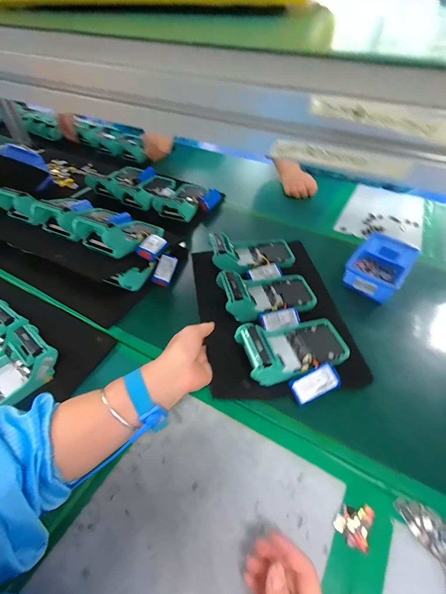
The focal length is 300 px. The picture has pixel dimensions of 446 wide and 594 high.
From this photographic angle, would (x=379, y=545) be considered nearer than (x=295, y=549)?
No

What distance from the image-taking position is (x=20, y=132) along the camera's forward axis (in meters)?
1.054

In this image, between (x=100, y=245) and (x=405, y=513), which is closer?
(x=405, y=513)

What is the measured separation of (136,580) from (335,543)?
224 millimetres

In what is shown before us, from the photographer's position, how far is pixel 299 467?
387 millimetres

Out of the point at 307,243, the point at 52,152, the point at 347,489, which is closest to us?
the point at 347,489

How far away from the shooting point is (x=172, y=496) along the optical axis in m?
0.364

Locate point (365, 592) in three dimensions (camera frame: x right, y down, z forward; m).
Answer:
(0.149, 0.308, 0.309)

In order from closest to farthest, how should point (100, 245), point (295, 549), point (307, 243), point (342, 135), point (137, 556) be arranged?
1. point (342, 135)
2. point (295, 549)
3. point (137, 556)
4. point (100, 245)
5. point (307, 243)

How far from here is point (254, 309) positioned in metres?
0.505

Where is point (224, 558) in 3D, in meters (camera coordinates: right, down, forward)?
(0.001, 0.291, 0.329)

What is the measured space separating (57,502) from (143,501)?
4.03 inches

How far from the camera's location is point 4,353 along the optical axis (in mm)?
455

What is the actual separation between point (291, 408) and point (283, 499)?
0.112 metres

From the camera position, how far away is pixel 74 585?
30.7 centimetres

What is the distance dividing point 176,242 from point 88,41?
446mm

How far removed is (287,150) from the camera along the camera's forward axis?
196mm

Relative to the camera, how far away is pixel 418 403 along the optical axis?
1.705 feet

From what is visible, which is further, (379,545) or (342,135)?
(379,545)

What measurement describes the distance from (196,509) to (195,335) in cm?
20.8

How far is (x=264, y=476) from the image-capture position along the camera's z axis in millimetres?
376

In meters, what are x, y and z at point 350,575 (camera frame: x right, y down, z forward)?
(0.137, 0.300, 0.318)
